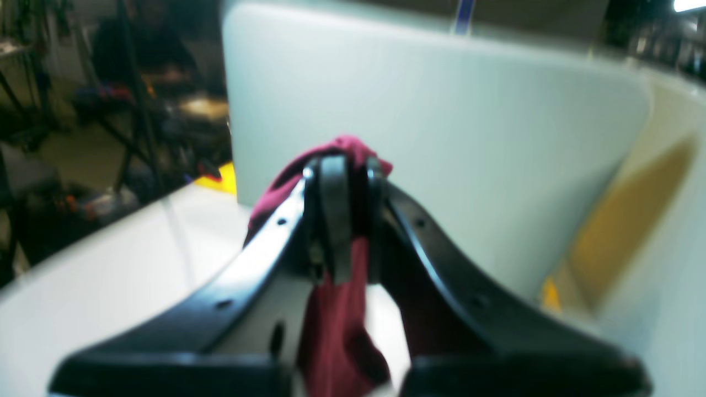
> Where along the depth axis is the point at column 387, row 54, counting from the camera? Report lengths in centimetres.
52.0 centimetres
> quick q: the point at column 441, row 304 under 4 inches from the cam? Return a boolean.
true
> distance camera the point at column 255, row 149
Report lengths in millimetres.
703 millimetres
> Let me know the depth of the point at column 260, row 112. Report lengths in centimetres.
65.7 centimetres
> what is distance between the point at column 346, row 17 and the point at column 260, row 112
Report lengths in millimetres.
265 millimetres
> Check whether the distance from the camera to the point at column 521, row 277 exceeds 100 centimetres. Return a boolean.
false
